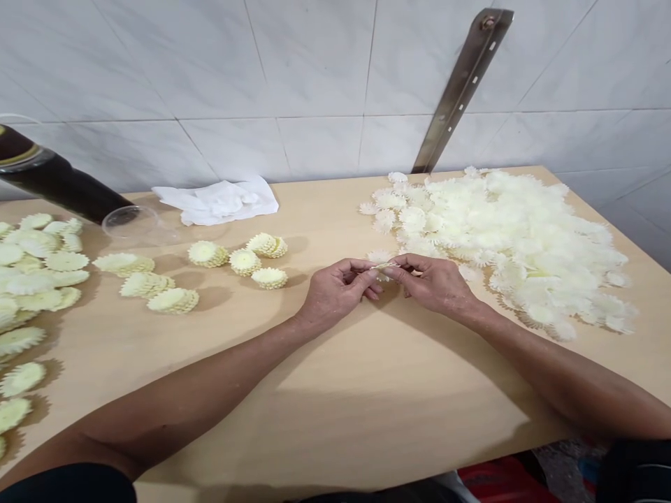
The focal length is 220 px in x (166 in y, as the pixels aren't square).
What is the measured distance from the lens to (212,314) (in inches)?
13.05

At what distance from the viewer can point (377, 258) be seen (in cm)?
37.3

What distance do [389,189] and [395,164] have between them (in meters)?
0.104

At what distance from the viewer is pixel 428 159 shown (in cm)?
49.0

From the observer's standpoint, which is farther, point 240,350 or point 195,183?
point 195,183

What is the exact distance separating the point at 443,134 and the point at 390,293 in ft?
1.406

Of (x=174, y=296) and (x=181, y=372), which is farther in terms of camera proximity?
(x=174, y=296)

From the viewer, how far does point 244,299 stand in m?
0.342

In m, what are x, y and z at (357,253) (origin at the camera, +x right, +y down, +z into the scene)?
(0.041, 0.005, 0.389)

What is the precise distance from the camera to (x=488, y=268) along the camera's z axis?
1.157ft

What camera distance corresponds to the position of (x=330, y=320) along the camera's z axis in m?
0.263

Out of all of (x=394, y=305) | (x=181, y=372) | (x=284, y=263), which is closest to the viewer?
(x=181, y=372)

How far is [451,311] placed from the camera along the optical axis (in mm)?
249

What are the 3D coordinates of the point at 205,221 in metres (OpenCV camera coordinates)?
(-0.236, -0.072, 0.424)

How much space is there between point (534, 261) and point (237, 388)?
1.549 ft

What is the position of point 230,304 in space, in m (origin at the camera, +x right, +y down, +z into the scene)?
(-0.154, 0.105, 0.338)

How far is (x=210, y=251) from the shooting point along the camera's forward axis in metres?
0.339

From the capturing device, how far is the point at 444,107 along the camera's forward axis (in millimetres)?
383

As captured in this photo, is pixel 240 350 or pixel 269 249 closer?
pixel 240 350

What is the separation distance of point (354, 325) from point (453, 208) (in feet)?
0.999

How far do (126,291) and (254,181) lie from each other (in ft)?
1.100

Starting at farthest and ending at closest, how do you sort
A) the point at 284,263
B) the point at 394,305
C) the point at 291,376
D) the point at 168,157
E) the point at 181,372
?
the point at 168,157, the point at 284,263, the point at 394,305, the point at 291,376, the point at 181,372

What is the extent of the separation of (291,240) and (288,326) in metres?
0.196
